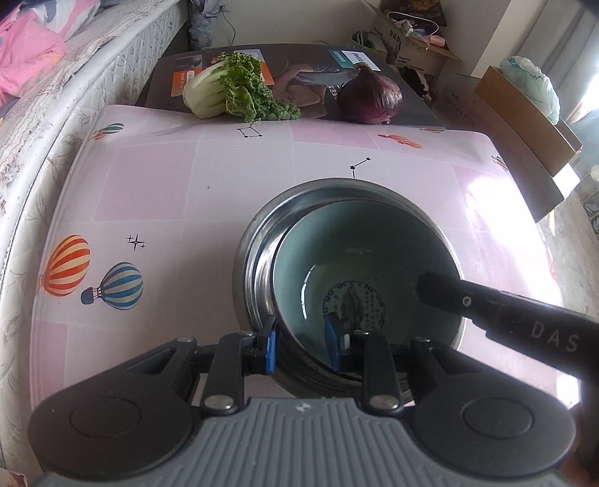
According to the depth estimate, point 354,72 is 499 mm from the camera.
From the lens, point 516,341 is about 85 mm away.
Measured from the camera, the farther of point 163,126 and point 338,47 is point 338,47.
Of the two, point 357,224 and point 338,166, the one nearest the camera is point 357,224.
